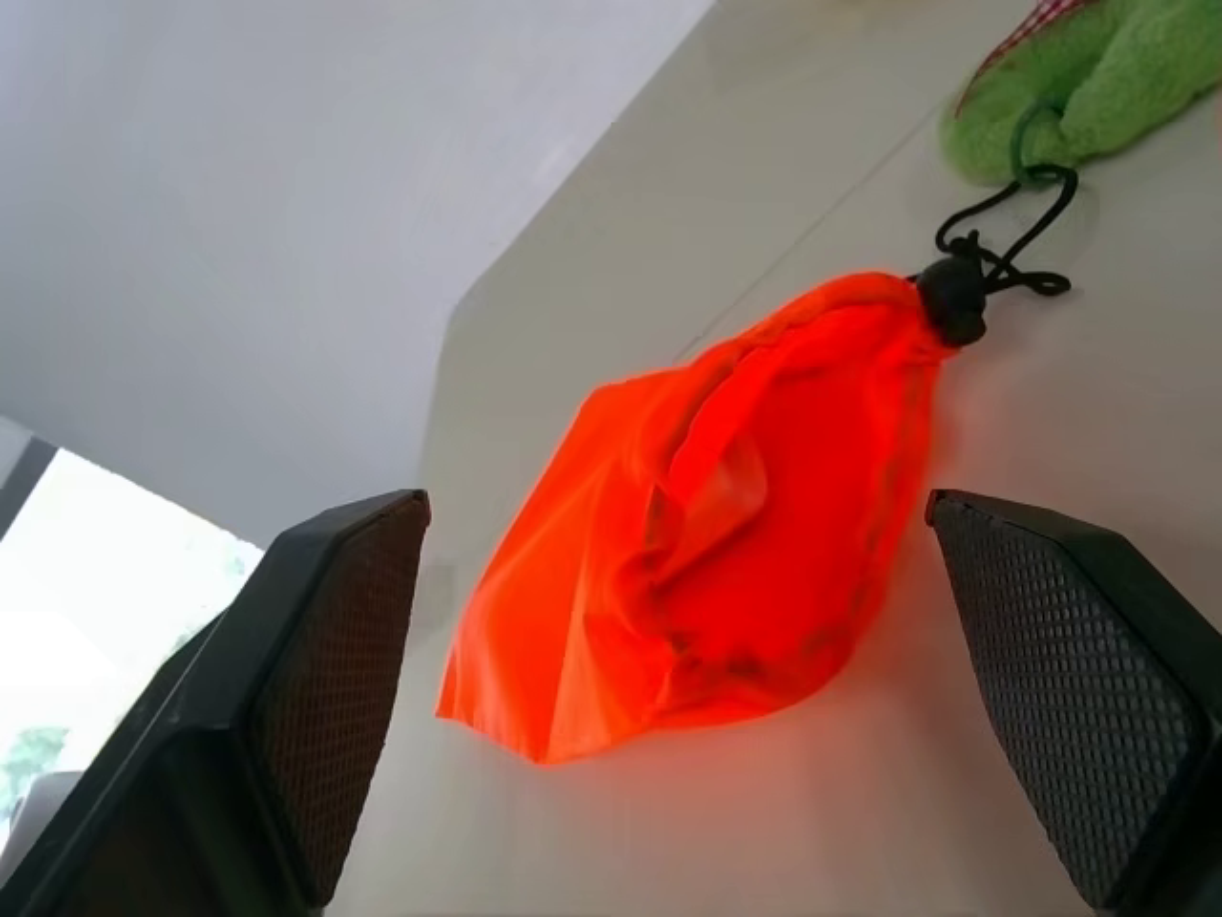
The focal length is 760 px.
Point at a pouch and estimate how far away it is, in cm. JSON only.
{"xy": [726, 518], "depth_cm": 16.6}
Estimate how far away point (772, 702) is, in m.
0.165
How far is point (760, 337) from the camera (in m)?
0.169
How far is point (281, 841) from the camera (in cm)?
6.2
